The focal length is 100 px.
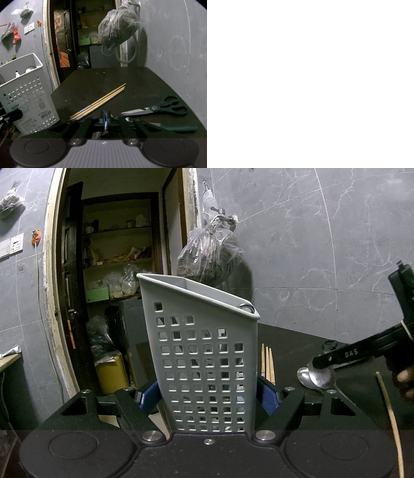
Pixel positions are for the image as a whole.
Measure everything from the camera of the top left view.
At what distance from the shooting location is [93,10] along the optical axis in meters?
1.669

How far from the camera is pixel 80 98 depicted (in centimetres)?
30.4

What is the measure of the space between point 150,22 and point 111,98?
479mm

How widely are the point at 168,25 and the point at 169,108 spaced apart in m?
0.315

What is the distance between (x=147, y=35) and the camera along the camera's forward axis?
0.505 m

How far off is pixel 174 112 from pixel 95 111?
0.205 meters

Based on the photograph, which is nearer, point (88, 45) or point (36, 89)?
point (36, 89)

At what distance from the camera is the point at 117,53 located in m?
0.689

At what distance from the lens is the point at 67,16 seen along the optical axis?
1302 mm

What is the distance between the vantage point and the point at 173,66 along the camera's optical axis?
29.0 centimetres

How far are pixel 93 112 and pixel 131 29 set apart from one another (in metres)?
0.489

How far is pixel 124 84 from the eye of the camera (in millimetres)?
361

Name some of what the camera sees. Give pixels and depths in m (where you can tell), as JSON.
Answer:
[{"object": "thin metal spoon", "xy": [97, 135]}, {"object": "plastic bag", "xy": [119, 25], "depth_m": 0.451}, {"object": "black table", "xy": [116, 80], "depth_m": 0.411}]

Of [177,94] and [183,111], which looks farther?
[177,94]

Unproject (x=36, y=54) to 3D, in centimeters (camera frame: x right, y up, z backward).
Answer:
(-72.6, 33.5, -83.5)

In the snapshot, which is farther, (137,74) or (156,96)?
(137,74)

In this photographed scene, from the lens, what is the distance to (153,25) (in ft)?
1.274

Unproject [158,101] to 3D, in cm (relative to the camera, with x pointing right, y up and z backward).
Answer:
(16.4, -4.8, -25.0)
